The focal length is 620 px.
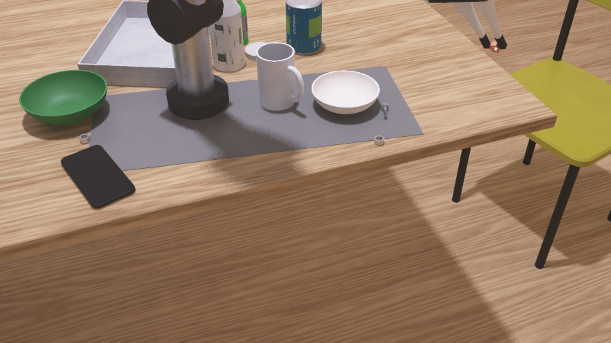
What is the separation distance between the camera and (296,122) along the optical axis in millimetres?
1113

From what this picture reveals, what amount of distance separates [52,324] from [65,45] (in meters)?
0.926

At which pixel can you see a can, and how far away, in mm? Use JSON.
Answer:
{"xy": [304, 25], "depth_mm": 1250}

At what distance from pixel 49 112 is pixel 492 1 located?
80.5 centimetres

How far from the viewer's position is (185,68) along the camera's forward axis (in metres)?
1.075

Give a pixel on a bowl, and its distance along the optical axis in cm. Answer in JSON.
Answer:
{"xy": [345, 91], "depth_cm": 117.9}

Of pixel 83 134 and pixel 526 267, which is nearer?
pixel 83 134

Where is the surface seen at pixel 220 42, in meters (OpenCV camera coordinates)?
(-0.165, -0.251, 1.206)

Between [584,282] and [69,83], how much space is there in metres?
1.633

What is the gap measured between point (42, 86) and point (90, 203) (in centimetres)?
32.9

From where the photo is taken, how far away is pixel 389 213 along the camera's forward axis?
2.209m

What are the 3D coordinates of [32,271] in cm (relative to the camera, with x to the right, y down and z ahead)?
(-88.4, 32.4, 201.1)

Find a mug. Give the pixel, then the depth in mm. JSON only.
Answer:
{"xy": [277, 76], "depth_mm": 1094}

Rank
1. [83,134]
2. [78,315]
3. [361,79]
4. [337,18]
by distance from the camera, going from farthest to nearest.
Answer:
1. [78,315]
2. [337,18]
3. [361,79]
4. [83,134]

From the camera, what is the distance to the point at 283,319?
1.863 meters

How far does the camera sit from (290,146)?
1.058m

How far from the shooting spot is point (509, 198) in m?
2.266

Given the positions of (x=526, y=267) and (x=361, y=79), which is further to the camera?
(x=526, y=267)

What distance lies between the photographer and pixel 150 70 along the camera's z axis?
118.1 centimetres

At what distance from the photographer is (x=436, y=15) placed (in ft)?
4.695
